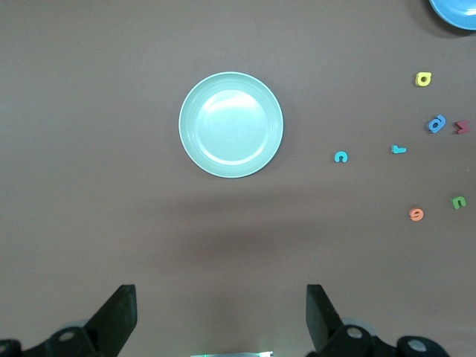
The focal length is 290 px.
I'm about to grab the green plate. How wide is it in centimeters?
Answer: 19.9
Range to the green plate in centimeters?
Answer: 56.2
